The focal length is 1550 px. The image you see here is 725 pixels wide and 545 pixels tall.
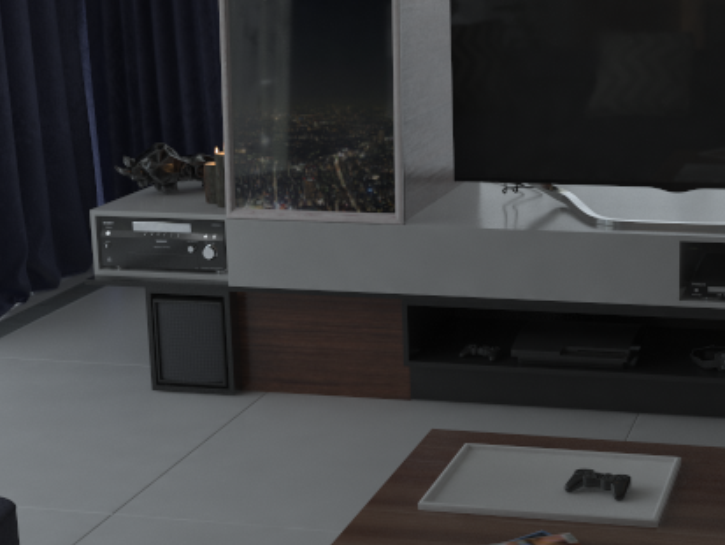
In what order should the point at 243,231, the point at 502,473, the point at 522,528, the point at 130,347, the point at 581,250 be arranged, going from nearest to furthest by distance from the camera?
the point at 522,528 < the point at 502,473 < the point at 581,250 < the point at 243,231 < the point at 130,347

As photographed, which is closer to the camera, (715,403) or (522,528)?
(522,528)

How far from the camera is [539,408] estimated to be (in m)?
4.17

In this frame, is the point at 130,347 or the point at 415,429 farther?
the point at 130,347

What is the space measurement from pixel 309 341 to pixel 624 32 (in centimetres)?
121

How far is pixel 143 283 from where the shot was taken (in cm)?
441

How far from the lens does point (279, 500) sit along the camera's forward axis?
11.9ft

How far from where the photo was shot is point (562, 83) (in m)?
4.10

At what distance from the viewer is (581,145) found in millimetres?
4120

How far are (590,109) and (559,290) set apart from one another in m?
0.50

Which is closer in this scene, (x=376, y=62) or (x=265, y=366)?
(x=376, y=62)

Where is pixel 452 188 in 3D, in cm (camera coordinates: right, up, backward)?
(27, 25, -460)

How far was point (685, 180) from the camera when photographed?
4.05 m

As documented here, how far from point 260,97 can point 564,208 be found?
88 centimetres

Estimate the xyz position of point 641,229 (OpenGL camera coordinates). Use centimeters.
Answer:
(72, 11, -397)

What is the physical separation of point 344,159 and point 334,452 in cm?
79

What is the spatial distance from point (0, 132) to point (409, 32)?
1.80 meters

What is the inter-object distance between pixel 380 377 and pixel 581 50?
41.4 inches

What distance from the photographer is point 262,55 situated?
418 centimetres

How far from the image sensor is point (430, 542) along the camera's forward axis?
2.49m

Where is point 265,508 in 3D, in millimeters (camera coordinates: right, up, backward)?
(-214, -534, -3577)

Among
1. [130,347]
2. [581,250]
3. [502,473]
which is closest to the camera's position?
[502,473]

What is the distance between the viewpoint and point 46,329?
519 centimetres
